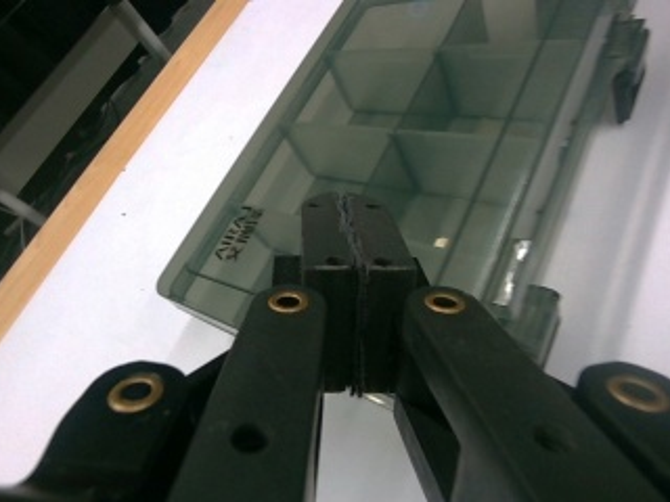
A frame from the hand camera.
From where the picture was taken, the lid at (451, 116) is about 22.3 cm away.
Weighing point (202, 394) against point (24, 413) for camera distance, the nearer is point (202, 394).
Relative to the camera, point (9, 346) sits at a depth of 28.8 cm.
